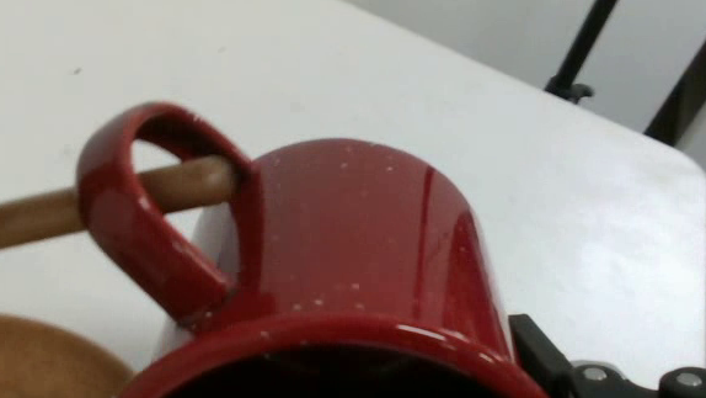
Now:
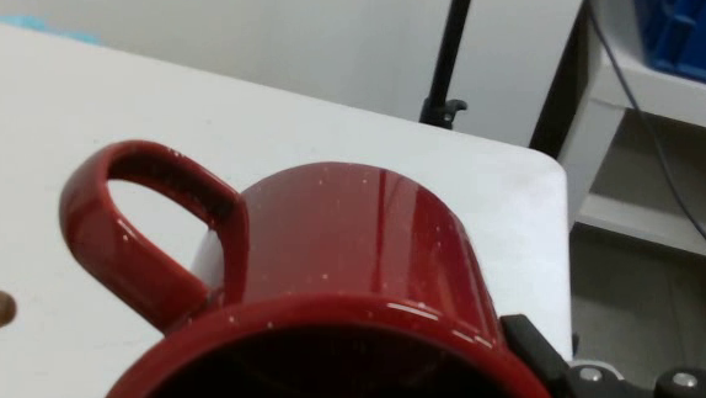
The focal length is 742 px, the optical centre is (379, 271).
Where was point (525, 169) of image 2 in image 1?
[664, 167]
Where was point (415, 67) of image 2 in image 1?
[528, 48]
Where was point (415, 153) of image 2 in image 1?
[548, 128]
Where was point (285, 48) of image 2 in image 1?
[397, 5]
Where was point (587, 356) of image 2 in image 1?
hidden
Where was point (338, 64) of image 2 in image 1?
[448, 31]
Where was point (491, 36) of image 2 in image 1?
[618, 28]
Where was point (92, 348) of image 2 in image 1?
hidden
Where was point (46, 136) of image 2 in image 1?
[166, 36]
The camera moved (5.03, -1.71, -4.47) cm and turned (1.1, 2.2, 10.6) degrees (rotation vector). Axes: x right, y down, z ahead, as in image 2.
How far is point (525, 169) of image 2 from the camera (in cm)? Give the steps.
In image 1: (664, 167)
Lens distortion: small
Corrected for the turn = (664, 167) rotated by (-1.1, -2.2, -10.6) degrees = (609, 136)
Parallax in x = 609 - 525 = 84 px
Pixels from centre = 609 - 379 = 230 px
Depth = (focal length × move right - pixels from centre × move ahead) / parallax = (742 × 5.03 - 230 × (-4.47)) / 84 = (3732.26 - (-1028.1)) / 84 = 4760.36 / 84 = 56.7 cm
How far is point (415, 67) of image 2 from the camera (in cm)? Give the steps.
In image 1: (528, 48)
Lens distortion: small
Corrected for the turn = (528, 48) rotated by (-1.1, -2.2, -10.6) degrees = (456, 44)
Parallax in x = 456 - 415 = 41 px
Pixels from centre = 456 - 379 = 77 px
Depth = (focal length × move right - pixels from centre × move ahead) / parallax = (742 × 5.03 - 77 × (-4.47)) / 41 = (3732.26 - (-344.19)) / 41 = 4076.45 / 41 = 99.4 cm
